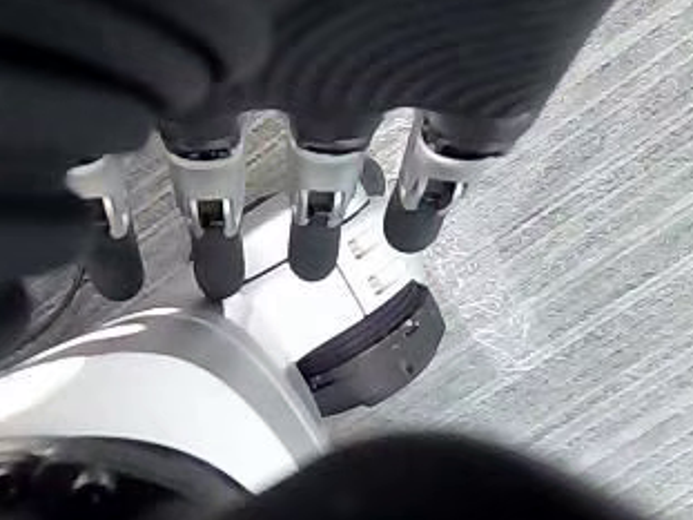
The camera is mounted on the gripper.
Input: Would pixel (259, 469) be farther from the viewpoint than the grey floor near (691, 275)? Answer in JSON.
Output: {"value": false}
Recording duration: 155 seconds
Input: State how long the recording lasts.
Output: The recording lasts 155 seconds.
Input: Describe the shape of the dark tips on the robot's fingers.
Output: Rounded, like short cylinders
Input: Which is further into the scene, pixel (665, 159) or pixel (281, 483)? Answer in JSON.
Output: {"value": "pixel (665, 159)"}
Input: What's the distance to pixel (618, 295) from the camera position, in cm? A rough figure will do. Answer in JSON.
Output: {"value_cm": 69}
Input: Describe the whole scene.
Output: A robot hand with dark, rounded fingertips and pale finger joints reaches in from the top of the view. Below it are a white surface, a curved black part and a large glossy white rounded part. The background is a grey, streaked surface.
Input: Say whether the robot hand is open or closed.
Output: Open, with fingers extended
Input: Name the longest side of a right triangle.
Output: The hypotenuse
